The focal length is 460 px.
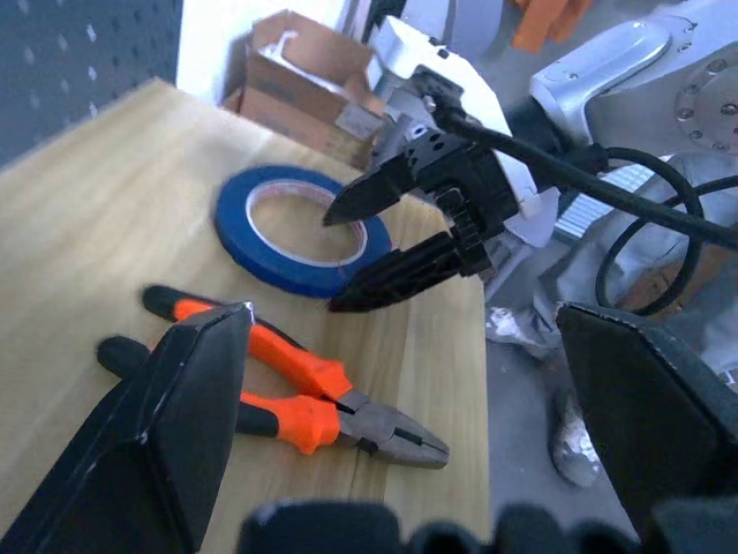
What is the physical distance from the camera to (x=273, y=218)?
0.29 meters

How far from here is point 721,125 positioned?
0.630 ft

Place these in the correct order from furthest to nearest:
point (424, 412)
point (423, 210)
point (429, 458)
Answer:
point (423, 210) > point (424, 412) > point (429, 458)

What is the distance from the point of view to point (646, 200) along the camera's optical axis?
14.6 centimetres

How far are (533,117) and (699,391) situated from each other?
0.19m

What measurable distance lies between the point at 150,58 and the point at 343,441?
0.32 m

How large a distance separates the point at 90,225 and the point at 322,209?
5.58 inches

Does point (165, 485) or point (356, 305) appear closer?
point (165, 485)

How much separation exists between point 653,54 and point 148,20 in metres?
0.32

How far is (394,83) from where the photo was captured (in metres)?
0.19

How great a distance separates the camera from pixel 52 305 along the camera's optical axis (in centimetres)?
19.9

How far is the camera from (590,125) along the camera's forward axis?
21.8 cm

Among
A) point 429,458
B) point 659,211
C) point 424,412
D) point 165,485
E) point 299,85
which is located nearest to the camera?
point 165,485

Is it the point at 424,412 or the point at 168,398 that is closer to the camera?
the point at 168,398

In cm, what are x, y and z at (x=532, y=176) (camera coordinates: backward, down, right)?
(-21.0, -4.8, 7.6)

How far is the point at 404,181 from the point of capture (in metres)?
0.27

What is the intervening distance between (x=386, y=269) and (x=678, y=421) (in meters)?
0.19

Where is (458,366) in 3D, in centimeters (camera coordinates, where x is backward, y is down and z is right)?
(-26.8, 5.2, 5.3)

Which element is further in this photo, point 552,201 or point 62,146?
point 62,146

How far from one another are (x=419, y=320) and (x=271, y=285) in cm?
9.2

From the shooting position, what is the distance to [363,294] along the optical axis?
0.25m

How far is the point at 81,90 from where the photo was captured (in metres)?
0.28

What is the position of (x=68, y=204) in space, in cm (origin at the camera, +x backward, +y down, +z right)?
(-24.0, -3.9, -16.0)
